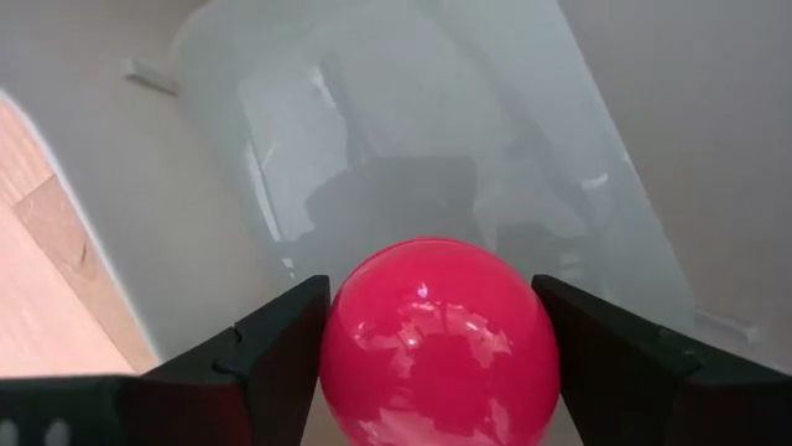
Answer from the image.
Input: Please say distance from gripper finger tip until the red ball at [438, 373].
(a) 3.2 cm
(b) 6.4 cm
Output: (a)
